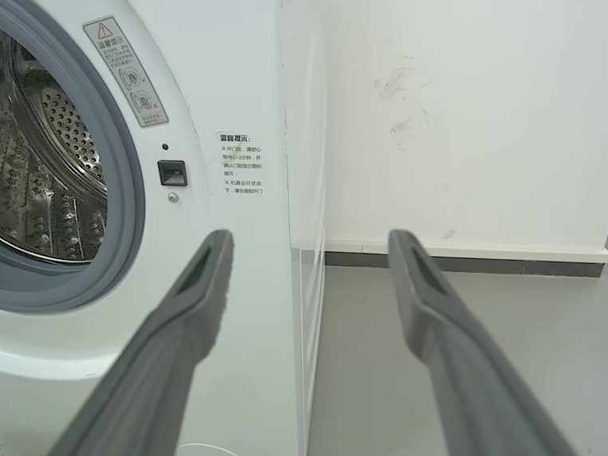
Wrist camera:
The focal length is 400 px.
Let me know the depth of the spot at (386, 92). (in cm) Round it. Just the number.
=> 84
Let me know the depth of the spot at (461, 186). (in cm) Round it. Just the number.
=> 91
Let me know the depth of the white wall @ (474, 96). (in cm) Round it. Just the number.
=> 82
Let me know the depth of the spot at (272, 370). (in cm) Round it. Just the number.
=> 41
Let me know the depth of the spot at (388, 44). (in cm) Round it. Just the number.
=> 80
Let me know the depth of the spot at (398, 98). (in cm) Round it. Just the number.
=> 84
